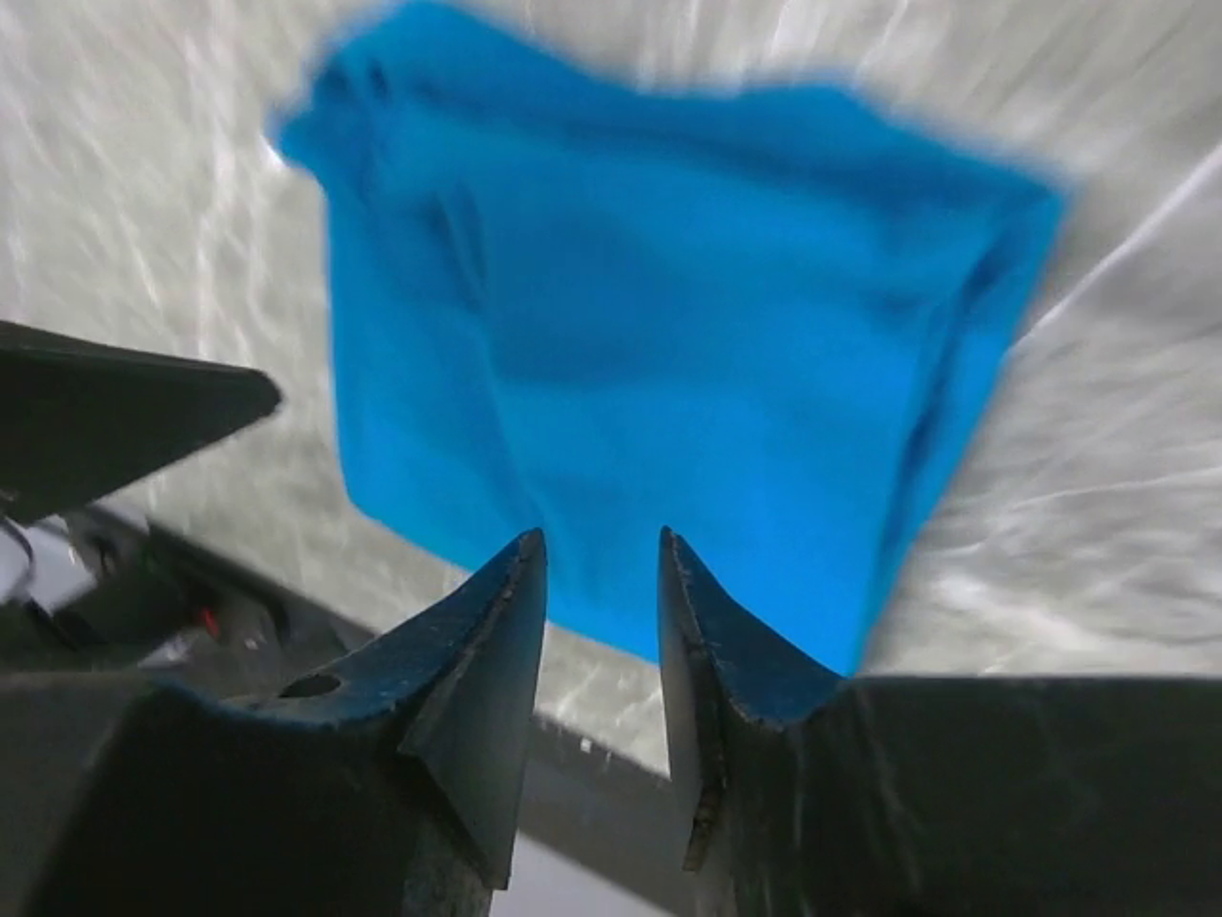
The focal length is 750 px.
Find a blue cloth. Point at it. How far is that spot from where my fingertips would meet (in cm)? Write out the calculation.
Where the fingertips would meet: at (598, 547), depth ≈ 14.9 cm
Blue cloth: at (718, 316), depth ≈ 21.0 cm
Ahead = object depth - fingertip depth = 21.0 - 14.9 = 6.1 cm
Right of the fingertips ≈ 3.1 cm
Down from the fingertips ≈ -5.7 cm
Straight-line distance = sqrt(ahead^2 + right^2 + down^2) = sqrt(6.1^2 + 3.1^2 + (-5.7)^2) = 8.9 cm
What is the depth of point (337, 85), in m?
0.246
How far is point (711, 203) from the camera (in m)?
0.188
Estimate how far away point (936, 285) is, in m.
0.179
